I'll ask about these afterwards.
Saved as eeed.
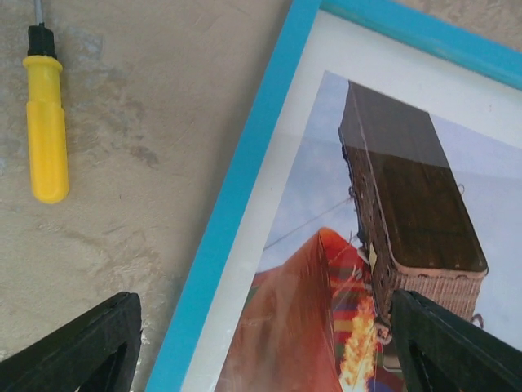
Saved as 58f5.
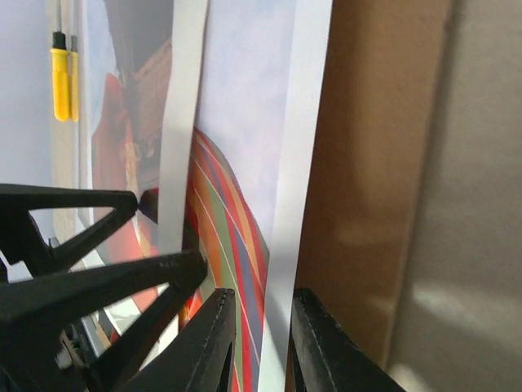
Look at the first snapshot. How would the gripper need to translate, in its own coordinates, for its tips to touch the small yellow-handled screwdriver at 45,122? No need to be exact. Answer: Estimate: 122 mm left, 33 mm up and 102 mm forward.
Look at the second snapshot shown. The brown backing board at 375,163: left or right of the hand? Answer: Pretty sure it's right.
